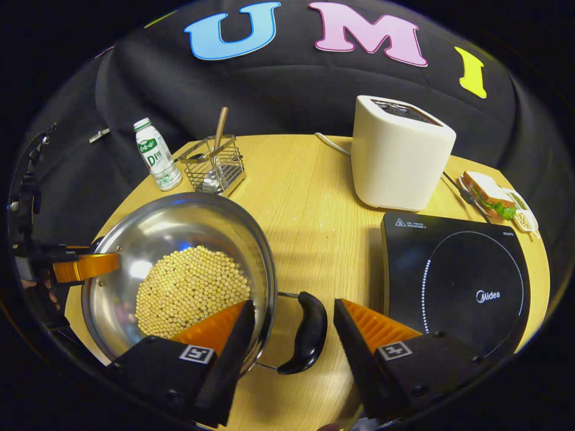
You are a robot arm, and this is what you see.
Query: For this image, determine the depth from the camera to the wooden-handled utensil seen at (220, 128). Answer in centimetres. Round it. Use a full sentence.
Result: The depth of the wooden-handled utensil seen at (220, 128) is 34 centimetres.
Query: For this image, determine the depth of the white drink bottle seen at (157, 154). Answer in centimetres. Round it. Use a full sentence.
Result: The depth of the white drink bottle seen at (157, 154) is 33 centimetres.
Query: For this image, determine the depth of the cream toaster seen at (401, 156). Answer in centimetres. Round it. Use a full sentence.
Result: The depth of the cream toaster seen at (401, 156) is 21 centimetres.
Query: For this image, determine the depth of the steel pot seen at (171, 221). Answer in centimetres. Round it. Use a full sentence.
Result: The depth of the steel pot seen at (171, 221) is 22 centimetres.
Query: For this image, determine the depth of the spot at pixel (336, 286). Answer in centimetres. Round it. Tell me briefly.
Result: The depth of the spot at pixel (336, 286) is 22 centimetres.
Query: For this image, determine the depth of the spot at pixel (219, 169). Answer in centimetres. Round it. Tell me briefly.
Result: The depth of the spot at pixel (219, 169) is 34 centimetres.
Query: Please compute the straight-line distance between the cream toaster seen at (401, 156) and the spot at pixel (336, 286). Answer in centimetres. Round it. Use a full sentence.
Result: The distance from the cream toaster seen at (401, 156) to the spot at pixel (336, 286) is 20 centimetres.
